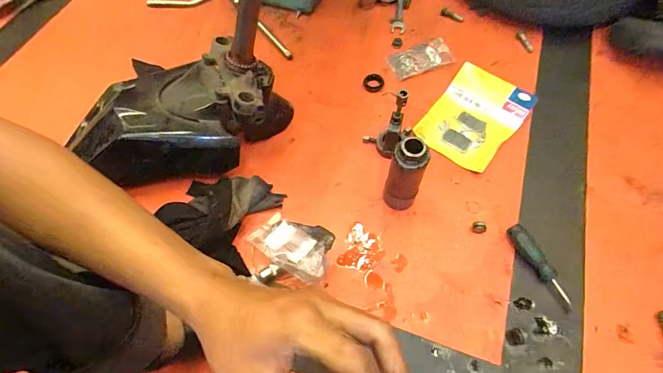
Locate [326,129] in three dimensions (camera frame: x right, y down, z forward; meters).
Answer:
(-0.009, -0.112, 0.694)

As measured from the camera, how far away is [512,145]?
25.52 inches

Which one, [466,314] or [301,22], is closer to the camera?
[466,314]

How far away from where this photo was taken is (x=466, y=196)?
604 mm

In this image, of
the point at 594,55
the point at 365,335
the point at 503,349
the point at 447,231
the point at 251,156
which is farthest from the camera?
the point at 594,55

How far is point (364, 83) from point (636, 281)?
1.872 feet

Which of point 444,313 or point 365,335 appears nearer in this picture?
point 365,335

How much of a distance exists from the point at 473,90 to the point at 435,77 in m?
0.080

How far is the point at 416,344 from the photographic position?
0.502m

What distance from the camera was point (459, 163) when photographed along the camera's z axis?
636 millimetres

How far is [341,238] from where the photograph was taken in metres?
0.576

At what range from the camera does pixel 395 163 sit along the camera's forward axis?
494 mm

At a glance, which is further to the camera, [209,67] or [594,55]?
[594,55]

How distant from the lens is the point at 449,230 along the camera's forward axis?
0.581 meters

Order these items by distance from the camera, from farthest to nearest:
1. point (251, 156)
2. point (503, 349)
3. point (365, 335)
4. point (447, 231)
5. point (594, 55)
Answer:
point (594, 55), point (251, 156), point (447, 231), point (503, 349), point (365, 335)

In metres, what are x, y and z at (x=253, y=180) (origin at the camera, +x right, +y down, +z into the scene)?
(-0.132, -0.011, 0.604)

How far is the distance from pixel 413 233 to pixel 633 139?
0.536 m

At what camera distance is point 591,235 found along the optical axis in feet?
1.918

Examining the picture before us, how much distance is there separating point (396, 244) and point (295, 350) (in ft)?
1.263

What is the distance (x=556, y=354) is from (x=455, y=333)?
0.448 feet

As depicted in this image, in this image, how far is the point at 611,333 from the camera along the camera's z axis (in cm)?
50.2

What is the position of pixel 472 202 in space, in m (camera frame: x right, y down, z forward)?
(0.238, 0.027, 0.600)

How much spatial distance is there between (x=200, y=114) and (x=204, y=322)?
41.3 centimetres
